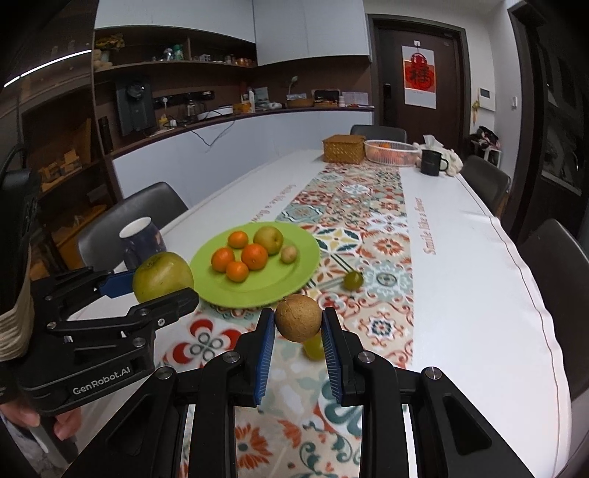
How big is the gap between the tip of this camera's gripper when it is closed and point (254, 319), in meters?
0.174

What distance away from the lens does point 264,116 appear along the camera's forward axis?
167.5 cm

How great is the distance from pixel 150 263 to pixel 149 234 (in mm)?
289

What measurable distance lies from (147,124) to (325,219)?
1.389 m

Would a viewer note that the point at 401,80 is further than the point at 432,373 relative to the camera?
Yes

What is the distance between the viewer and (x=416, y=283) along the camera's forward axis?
31.1 cm

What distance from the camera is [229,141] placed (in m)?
1.362

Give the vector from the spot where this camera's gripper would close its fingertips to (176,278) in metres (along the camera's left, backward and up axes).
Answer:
(0.086, -0.013, 0.019)

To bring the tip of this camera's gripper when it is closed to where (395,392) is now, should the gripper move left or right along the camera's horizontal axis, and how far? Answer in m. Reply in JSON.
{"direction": "right", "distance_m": 0.028}

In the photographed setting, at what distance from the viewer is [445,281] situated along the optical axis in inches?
12.03

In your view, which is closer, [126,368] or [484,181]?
[126,368]

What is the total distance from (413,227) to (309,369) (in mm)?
368

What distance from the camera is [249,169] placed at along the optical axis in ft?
5.382

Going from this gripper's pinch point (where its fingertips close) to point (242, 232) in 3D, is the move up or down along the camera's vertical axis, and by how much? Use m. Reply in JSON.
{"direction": "up", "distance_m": 0.074}

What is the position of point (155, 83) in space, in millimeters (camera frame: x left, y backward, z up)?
(998, -1018, 1194)

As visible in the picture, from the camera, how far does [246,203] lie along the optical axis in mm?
604

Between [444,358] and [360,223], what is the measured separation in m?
0.321

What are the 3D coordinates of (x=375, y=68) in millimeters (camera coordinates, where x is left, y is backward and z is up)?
(-712, -1483, 1698)

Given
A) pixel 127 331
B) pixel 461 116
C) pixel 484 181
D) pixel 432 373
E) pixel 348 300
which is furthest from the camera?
pixel 461 116

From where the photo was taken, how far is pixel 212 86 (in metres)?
1.520

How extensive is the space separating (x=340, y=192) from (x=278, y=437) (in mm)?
586

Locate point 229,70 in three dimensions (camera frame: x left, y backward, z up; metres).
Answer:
(0.636, -1.531, 1.703)

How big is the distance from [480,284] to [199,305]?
45.4cm

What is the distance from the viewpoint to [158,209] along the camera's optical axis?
0.565m

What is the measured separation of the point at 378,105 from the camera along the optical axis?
5.626 ft

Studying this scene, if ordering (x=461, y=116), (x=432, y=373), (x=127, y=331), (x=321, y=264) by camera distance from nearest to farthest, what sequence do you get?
(x=432, y=373) < (x=127, y=331) < (x=321, y=264) < (x=461, y=116)
